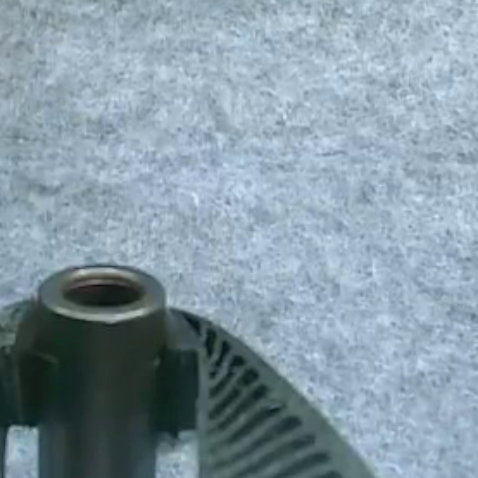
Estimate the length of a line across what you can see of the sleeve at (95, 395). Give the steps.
Actual size ≈ 2.1 cm
Opposite edges: (18, 391), (161, 400)
Size in the image = √((161 − 18)² + (400 − 391)²) = 143 px
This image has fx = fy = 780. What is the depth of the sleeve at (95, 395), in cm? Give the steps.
Depth = focal length × actual size ÷ size in the image = 780 × 2.1 ÷ 143 = 11.5 cm
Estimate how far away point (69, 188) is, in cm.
20.7
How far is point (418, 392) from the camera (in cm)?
18.1
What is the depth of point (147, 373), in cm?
11.4
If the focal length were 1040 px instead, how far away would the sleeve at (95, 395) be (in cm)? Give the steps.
Depth = focal length × actual size ÷ size in the image = 1040 × 2.1 ÷ 143 = 15.3 cm
